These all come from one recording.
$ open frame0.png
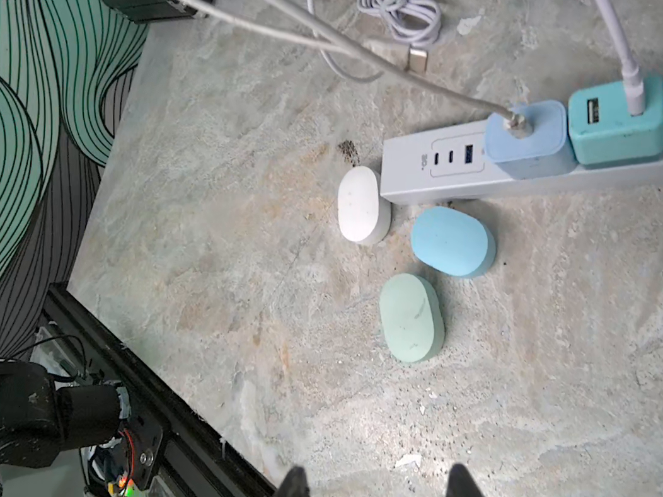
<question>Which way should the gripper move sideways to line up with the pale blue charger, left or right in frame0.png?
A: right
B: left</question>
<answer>A</answer>
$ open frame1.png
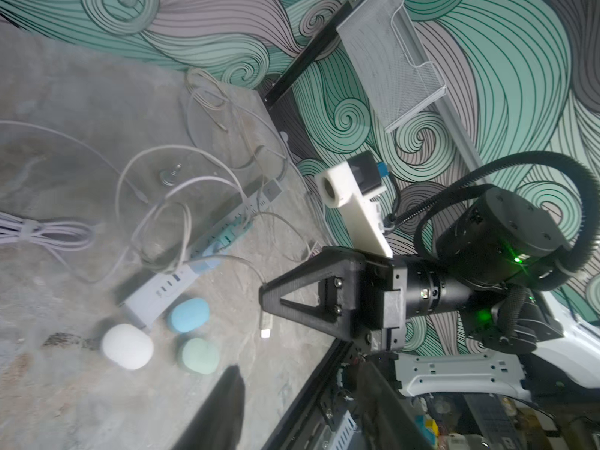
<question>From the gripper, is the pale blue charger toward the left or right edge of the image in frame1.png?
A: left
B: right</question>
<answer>A</answer>
